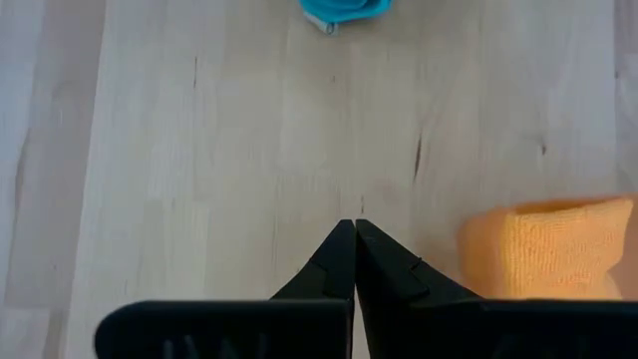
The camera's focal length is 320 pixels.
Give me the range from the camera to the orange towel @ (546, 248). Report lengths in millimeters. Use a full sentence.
Looking through the camera, the orange towel @ (546, 248) is about 147 millimeters away.
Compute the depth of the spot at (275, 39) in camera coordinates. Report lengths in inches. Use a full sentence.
Seen from the camera, the spot at (275, 39) lies at a depth of 9.4 inches.
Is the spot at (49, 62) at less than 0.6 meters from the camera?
Yep
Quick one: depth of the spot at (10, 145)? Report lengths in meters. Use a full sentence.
The estimated depth of the spot at (10, 145) from the camera is 0.235 meters.
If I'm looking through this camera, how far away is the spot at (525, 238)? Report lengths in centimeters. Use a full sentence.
In this image, the depth of the spot at (525, 238) is roughly 14.6 centimeters.
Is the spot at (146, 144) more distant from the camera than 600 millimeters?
Nope
